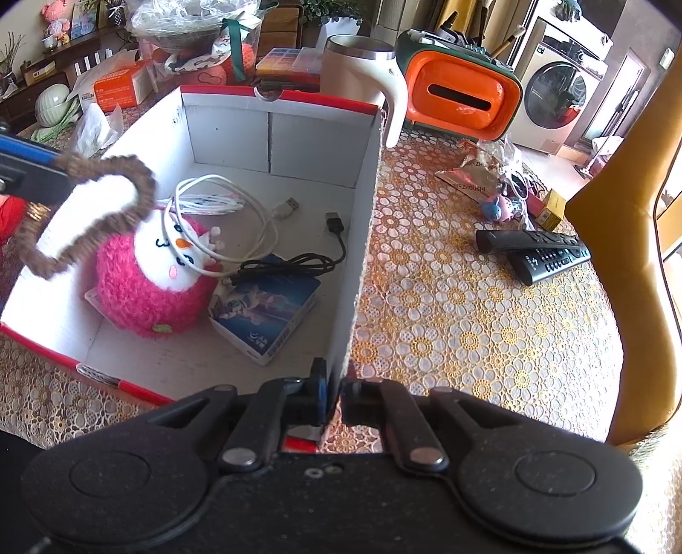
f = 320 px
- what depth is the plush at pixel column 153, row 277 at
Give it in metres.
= 0.181
